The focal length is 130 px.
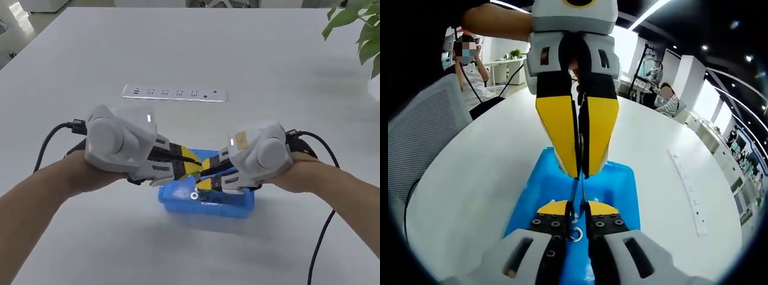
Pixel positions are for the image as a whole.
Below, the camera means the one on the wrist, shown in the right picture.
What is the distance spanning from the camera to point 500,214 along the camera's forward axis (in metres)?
0.12

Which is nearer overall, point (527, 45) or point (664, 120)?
point (664, 120)

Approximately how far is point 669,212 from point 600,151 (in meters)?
0.22

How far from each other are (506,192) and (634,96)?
94.99 inches

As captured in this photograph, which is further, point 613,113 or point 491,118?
point 491,118

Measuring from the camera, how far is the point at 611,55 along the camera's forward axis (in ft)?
0.28

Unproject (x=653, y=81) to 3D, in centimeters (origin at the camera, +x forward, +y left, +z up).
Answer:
(155.3, -119.4, 100.9)

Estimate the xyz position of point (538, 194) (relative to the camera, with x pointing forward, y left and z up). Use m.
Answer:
(0.150, 0.053, -0.065)

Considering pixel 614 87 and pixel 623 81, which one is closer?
pixel 614 87

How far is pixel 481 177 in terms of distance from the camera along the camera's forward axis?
0.15 metres

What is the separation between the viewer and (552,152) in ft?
0.52

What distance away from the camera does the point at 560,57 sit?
0.256ft

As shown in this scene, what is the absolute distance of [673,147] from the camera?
0.36m

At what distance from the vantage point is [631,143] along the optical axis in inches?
12.14

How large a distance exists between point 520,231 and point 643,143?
34.9 centimetres

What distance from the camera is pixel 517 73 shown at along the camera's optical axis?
2625 mm

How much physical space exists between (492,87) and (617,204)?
1.23m
